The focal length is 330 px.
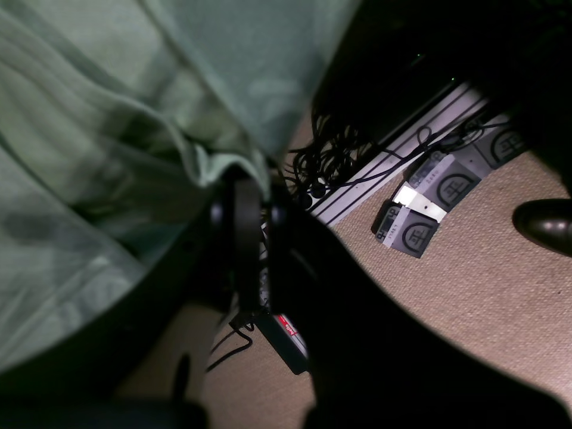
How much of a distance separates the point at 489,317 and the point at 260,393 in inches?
26.69

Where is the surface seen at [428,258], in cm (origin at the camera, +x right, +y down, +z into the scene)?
(32.5, 10.1, 78.5)

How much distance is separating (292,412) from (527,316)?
684 millimetres

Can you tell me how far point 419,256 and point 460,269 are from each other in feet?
0.308

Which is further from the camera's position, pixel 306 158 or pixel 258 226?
pixel 306 158

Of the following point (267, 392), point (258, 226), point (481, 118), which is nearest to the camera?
point (258, 226)

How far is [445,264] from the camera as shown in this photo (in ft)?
2.551

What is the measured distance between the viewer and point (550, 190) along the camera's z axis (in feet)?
2.299

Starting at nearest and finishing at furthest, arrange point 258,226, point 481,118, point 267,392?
point 258,226 < point 481,118 < point 267,392

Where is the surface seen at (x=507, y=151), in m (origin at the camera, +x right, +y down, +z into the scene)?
(0.433, -0.124, 0.680)

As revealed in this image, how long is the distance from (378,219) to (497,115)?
307 mm

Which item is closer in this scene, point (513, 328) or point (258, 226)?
point (258, 226)

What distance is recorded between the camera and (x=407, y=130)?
69.7 cm

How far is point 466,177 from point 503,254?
0.191m

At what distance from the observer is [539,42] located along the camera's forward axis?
1.960 feet

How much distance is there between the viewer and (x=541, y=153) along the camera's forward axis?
0.691 m

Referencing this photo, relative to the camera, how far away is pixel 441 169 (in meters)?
0.709

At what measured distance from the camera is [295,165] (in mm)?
800

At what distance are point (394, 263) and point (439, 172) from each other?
0.769 ft

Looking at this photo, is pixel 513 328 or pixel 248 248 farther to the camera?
pixel 513 328

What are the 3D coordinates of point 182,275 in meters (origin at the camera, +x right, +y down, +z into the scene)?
(-0.023, 0.014, 0.071)

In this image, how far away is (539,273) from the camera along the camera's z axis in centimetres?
73.1

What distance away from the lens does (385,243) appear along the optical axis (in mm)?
775
